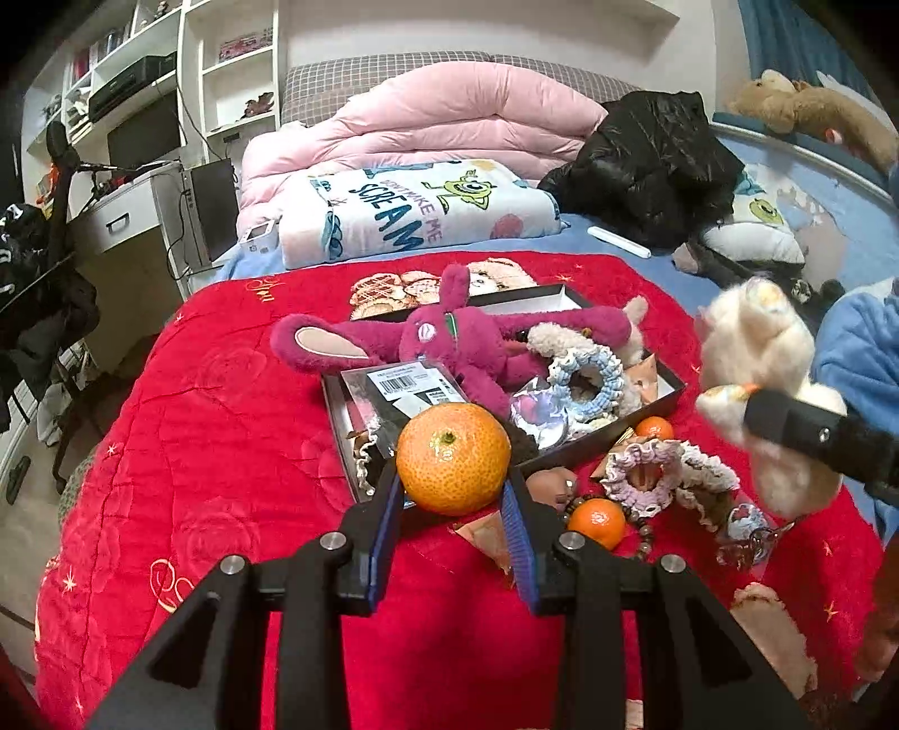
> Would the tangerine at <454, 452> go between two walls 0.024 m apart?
no
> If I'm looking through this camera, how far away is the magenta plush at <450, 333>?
approx. 0.281 m
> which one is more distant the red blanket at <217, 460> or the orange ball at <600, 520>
the red blanket
